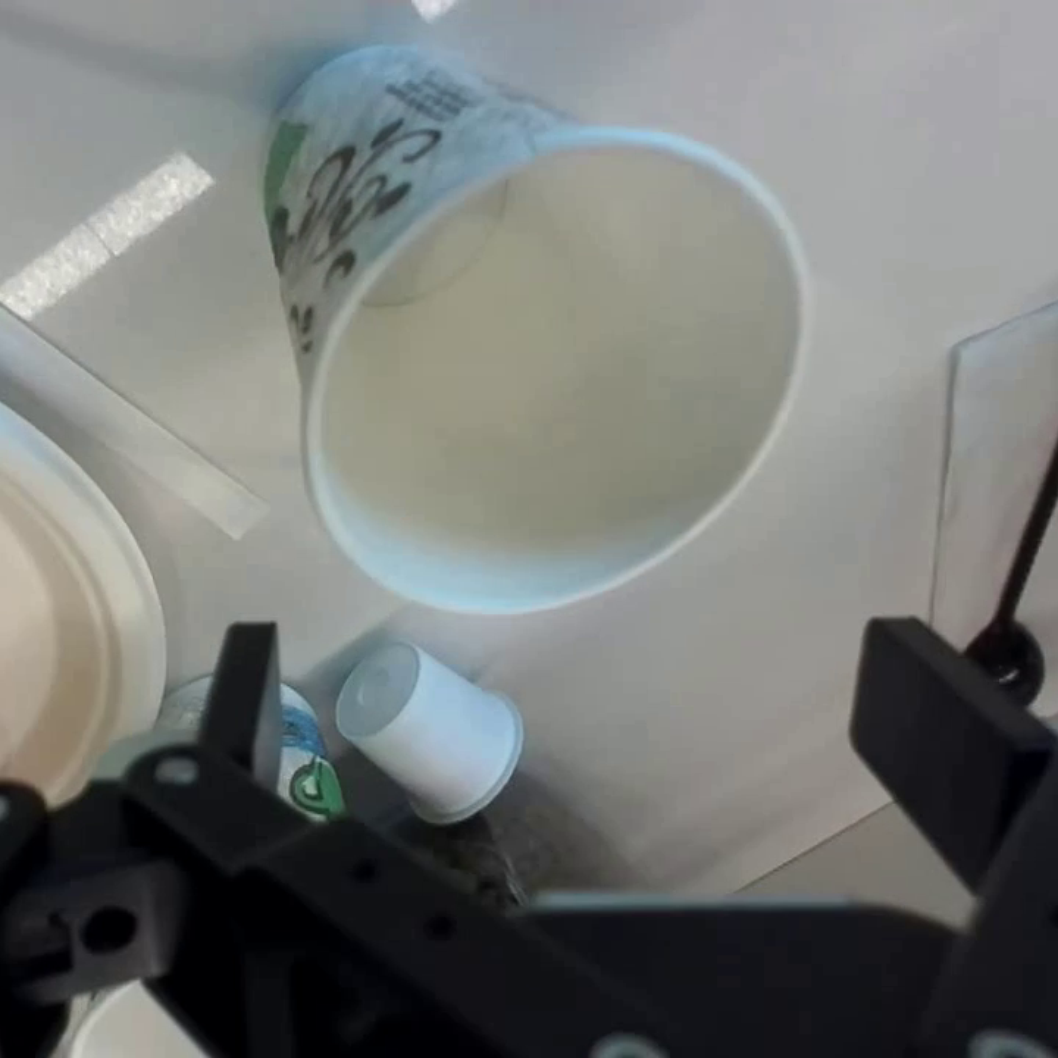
the small plain white cup seen at (432, 725) breadth ... 42 mm
the small plain white cup seen at (432, 725) longest visible dimension ... 62 mm
the small plain white cup seen at (432, 725) depth estimate ... 347 mm
estimated 3D distance, the white paper cup seen at (544, 288) to the small plain white cup seen at (432, 725) ... 149 mm
depth at the white paper cup seen at (544, 288) ... 263 mm
